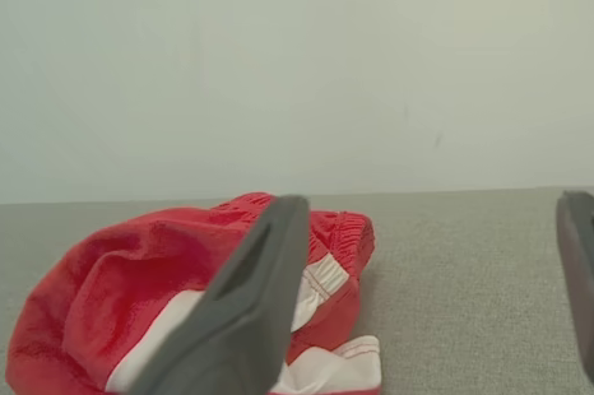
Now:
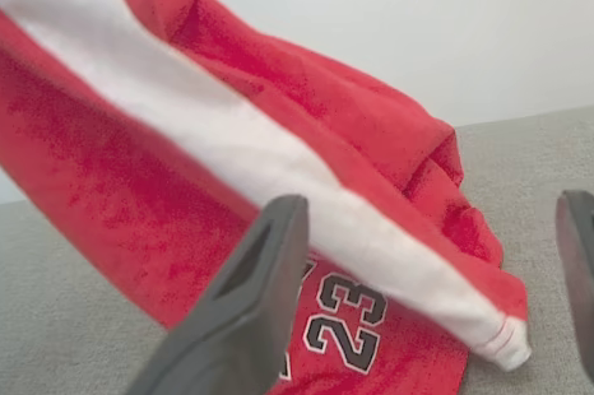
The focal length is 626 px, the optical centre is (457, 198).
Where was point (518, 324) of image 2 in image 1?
out of view
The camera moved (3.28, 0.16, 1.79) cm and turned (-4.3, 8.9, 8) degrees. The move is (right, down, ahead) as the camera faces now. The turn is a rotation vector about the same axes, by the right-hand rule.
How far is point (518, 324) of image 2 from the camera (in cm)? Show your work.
In image 1: out of view, so can't triangulate
Depth ≈ 25.5 cm
